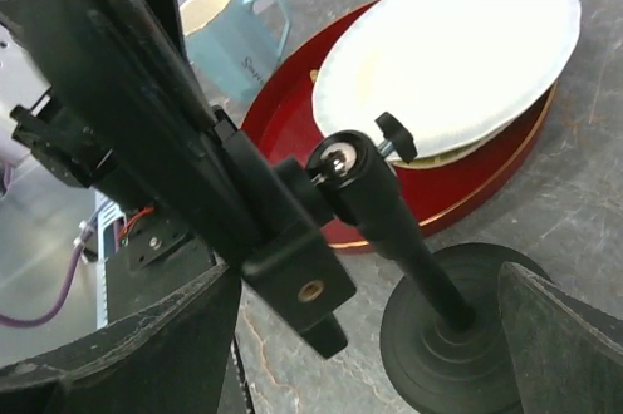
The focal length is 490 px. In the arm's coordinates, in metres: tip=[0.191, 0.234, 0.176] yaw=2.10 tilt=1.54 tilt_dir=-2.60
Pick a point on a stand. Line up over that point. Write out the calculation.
Stand: pixel (444, 341)
Going straight down, the gripper lands at: (487, 413)
Error right in the picture ~ -0.019 m
Error up in the picture ~ 0.041 m
Picture right, in the arm's axes = (cos(yaw), sin(yaw)) = (cos(2.10), sin(2.10)) = (-0.505, 0.863)
Picture up, in the arm's axes = (-sin(yaw), cos(yaw)) = (-0.863, -0.505)
Move = error right * picture right + error up * picture up = -0.019 * (-0.505, 0.863) + 0.041 * (-0.863, -0.505) = (-0.026, -0.037) m
Target = tip + move = (0.191, 0.234) + (-0.026, -0.037) = (0.165, 0.197) m
Distance to move = sqrt((-0.026)**2 + (-0.037)**2) = 0.045 m
Lined up to begin with (within 0.02 m)? 0.045 >= 0.02, so no
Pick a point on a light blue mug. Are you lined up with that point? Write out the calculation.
Light blue mug: pixel (231, 44)
Going straight down, the gripper lands at: (487, 413)
Error right in the picture ~ -0.180 m
Error up in the picture ~ 0.346 m
Picture right, in the arm's axes = (cos(yaw), sin(yaw)) = (cos(2.10), sin(2.10)) = (-0.505, 0.863)
Picture up, in the arm's axes = (-sin(yaw), cos(yaw)) = (-0.863, -0.505)
Move = error right * picture right + error up * picture up = -0.180 * (-0.505, 0.863) + 0.346 * (-0.863, -0.505) = (-0.208, -0.330) m
Target = tip + move = (0.191, 0.234) + (-0.208, -0.330) = (-0.017, -0.096) m
Distance to move = sqrt((-0.208)**2 + (-0.330)**2) = 0.390 m
Lined up (within 0.02 m)? 0.390 >= 0.02, so no
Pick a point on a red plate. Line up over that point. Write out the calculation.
Red plate: pixel (441, 195)
Going straight down, the gripper lands at: (487, 413)
Error right in the picture ~ -0.010 m
Error up in the picture ~ 0.148 m
Picture right, in the arm's axes = (cos(yaw), sin(yaw)) = (cos(2.10), sin(2.10)) = (-0.505, 0.863)
Picture up, in the arm's axes = (-sin(yaw), cos(yaw)) = (-0.863, -0.505)
Move = error right * picture right + error up * picture up = -0.010 * (-0.505, 0.863) + 0.148 * (-0.863, -0.505) = (-0.123, -0.083) m
Target = tip + move = (0.191, 0.234) + (-0.123, -0.083) = (0.068, 0.151) m
Distance to move = sqrt((-0.123)**2 + (-0.083)**2) = 0.148 m
Lined up to begin with (within 0.02 m)? 0.148 >= 0.02, so no
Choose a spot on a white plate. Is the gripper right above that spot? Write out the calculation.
White plate: pixel (462, 47)
Going straight down, the gripper lands at: (487, 413)
Error right in the picture ~ 0.029 m, after correcting for the viewing angle (in raw pixels, the point is left of the landing spot)
Error up in the picture ~ 0.276 m
Picture right, in the arm's axes = (cos(yaw), sin(yaw)) = (cos(2.10), sin(2.10)) = (-0.505, 0.863)
Picture up, in the arm's axes = (-sin(yaw), cos(yaw)) = (-0.863, -0.505)
Move = error right * picture right + error up * picture up = 0.029 * (-0.505, 0.863) + 0.276 * (-0.863, -0.505) = (-0.253, -0.114) m
Target = tip + move = (0.191, 0.234) + (-0.253, -0.114) = (-0.062, 0.120) m
Distance to move = sqrt((-0.253)**2 + (-0.114)**2) = 0.277 m
Lined up (within 0.02 m)? 0.277 >= 0.02, so no
